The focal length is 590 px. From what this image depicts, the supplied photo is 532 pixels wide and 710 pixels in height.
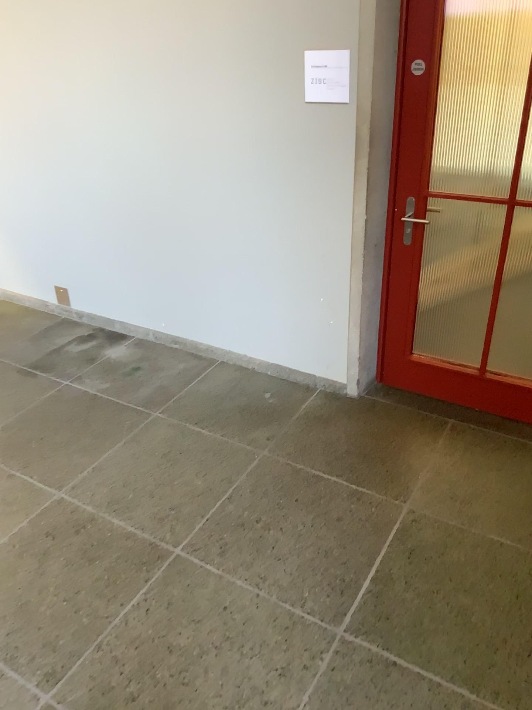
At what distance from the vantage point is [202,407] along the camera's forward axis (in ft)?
10.6

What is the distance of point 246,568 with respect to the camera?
7.52 ft

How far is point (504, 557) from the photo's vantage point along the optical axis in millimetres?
2271

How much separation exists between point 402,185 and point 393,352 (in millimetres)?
900

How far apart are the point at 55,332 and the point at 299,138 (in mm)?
2271

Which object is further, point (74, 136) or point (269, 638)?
point (74, 136)

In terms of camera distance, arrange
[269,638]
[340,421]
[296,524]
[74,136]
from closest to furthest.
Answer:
1. [269,638]
2. [296,524]
3. [340,421]
4. [74,136]

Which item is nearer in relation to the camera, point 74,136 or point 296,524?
point 296,524

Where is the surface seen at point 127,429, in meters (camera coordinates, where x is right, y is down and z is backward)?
(-0.72, 0.43, -3.09)

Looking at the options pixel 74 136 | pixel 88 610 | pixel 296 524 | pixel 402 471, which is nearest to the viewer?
pixel 88 610

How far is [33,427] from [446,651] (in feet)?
7.47

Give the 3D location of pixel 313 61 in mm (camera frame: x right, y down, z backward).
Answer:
(209, -1237, -2547)

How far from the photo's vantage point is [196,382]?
3445 mm

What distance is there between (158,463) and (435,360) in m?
1.52

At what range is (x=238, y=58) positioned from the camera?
273 cm

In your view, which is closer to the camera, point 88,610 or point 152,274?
point 88,610

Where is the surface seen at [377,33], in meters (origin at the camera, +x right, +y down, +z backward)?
(0.45, -1.26, -2.36)

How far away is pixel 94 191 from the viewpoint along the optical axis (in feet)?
11.9

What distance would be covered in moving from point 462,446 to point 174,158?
211 cm

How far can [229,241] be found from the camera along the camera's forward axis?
3258 mm

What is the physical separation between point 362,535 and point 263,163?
5.90 ft

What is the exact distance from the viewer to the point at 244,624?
6.86 feet

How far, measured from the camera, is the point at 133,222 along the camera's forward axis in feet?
11.7
